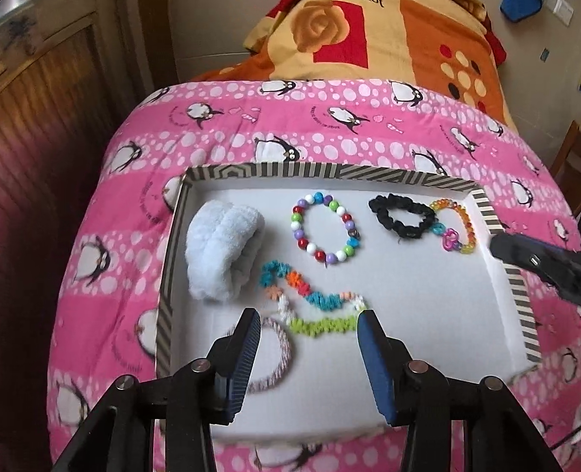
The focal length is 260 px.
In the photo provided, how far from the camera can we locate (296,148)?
291mm

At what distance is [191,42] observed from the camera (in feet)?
1.617

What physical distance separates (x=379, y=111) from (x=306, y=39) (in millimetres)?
186

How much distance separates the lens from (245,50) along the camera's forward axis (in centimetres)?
52.7

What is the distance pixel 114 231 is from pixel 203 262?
127mm

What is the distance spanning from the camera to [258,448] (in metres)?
0.145

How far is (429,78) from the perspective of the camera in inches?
13.73

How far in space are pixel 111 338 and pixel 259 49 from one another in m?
0.559

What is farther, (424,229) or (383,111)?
(383,111)

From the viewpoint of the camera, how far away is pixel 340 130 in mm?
304

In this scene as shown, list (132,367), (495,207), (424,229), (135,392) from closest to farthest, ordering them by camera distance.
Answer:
(135,392), (132,367), (424,229), (495,207)

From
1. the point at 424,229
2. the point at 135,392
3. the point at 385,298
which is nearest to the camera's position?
the point at 135,392

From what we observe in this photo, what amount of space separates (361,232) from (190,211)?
0.531ft

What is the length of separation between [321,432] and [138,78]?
688mm

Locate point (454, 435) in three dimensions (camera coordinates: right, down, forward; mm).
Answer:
(140, 171, 145)

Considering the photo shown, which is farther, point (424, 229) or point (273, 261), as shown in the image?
point (424, 229)

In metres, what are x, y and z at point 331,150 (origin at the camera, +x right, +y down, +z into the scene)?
(0.046, -0.099, 0.291)

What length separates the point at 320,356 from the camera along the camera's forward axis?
0.184 metres

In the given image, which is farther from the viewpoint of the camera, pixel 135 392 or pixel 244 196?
pixel 244 196

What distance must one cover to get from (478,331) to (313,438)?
0.604 ft

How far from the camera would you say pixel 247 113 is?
31.4 cm

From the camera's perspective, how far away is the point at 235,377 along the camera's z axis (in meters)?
0.075

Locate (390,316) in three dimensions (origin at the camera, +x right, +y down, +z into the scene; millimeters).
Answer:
(84, 67, 204)
